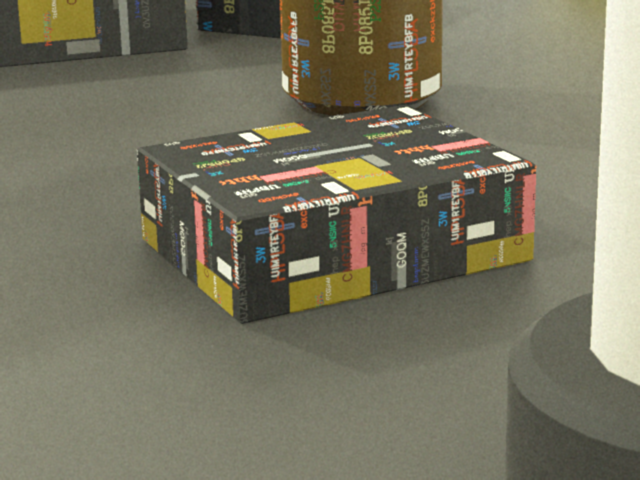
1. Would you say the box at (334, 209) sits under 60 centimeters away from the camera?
yes
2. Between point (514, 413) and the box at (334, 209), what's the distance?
about 11.7 centimeters
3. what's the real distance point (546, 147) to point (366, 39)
about 7.9 centimeters
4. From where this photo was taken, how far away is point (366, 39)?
about 55.1 centimeters
